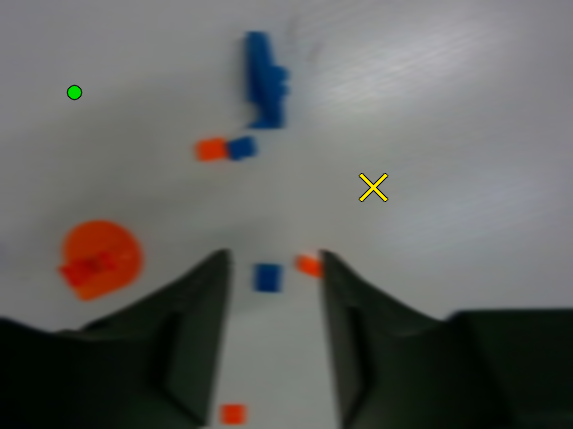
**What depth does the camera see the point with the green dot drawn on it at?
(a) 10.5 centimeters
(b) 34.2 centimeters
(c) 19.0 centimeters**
c

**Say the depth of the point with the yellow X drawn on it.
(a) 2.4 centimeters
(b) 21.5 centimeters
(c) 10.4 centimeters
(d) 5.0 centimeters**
b

